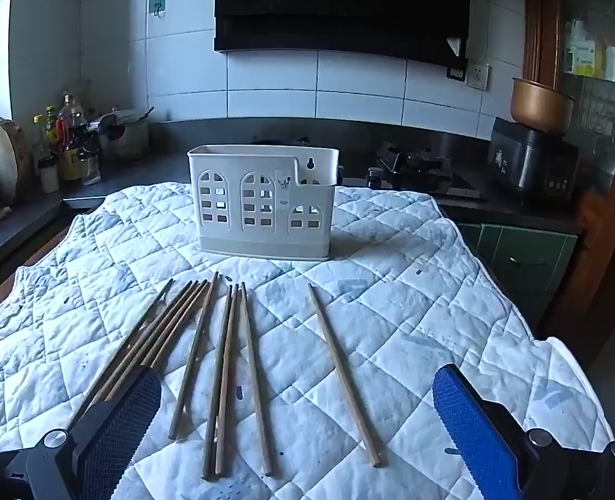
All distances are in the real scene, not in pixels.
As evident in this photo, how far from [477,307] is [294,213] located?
264 millimetres

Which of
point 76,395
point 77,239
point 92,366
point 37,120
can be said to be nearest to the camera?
point 76,395

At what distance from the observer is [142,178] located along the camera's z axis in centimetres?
89.0

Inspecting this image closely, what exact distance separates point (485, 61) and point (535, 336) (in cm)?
120.2

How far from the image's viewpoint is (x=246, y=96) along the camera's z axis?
3.794 feet

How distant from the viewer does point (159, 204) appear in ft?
2.107

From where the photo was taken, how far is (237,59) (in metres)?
1.086

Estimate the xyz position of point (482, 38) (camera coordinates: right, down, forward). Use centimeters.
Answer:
(69.5, -84.9, 100.6)

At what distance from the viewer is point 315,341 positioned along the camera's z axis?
326mm

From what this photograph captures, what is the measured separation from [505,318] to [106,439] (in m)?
0.428

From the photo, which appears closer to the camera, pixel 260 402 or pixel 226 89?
pixel 260 402

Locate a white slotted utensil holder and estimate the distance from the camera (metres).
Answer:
(265,203), 0.428 metres

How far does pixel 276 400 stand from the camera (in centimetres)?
26.0

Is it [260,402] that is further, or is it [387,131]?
[387,131]

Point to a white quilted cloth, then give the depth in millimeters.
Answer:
(404,318), 365 millimeters

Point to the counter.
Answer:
[2,242]

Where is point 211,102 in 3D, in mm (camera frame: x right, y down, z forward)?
(-357, -567, 1163)

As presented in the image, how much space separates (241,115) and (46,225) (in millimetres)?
794

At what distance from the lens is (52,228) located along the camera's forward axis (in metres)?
0.724

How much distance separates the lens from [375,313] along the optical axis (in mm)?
369
